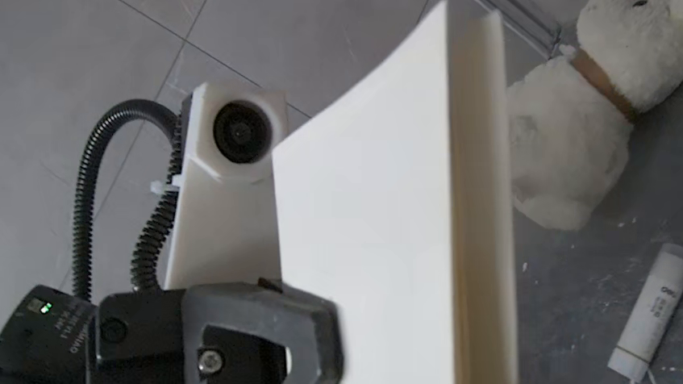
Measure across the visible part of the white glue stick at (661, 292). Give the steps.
Actual size ≈ 9.8 cm
Edges: (623, 376), (682, 247)
Apparent size = √((682 − 623)² + (376 − 247)²) = 142 px
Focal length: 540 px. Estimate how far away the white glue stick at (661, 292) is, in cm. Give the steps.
Depth = focal length × actual size / apparent size = 540 × 9.8 / 142 = 37.3 cm
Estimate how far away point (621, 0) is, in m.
0.47
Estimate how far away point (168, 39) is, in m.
0.68
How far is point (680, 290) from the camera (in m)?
0.39
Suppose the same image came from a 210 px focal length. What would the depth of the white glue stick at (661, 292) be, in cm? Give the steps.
Depth = focal length × actual size / apparent size = 210 × 9.8 / 142 = 14.5 cm
